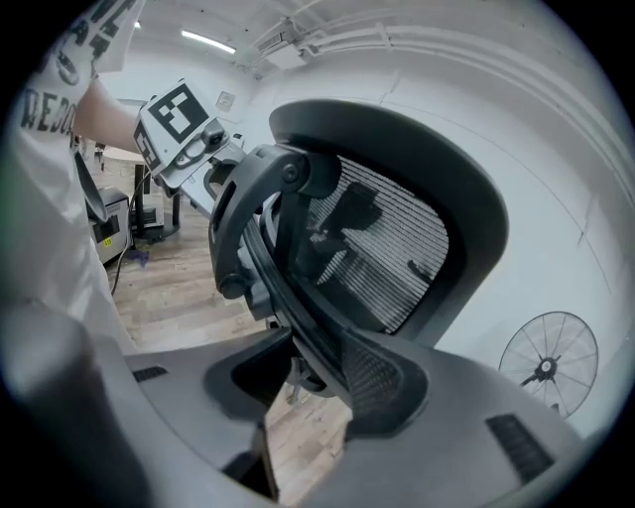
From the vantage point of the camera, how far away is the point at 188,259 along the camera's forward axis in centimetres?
103.2

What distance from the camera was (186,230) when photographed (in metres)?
1.25

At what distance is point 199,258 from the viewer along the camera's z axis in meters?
1.11

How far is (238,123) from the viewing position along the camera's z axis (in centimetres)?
314.6

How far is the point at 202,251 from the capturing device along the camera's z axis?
1.19 m

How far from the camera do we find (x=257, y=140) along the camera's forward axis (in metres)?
2.65

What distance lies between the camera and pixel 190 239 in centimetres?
119.8

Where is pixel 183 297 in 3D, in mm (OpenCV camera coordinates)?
(-926, 306, 797)

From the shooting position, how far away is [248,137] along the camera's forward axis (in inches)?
113.73

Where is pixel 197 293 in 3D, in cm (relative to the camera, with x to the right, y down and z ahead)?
(-86.4, 29.2, 88.7)

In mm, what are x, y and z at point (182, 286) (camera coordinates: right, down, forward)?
(-983, 243, 847)

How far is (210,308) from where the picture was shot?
2.858 feet
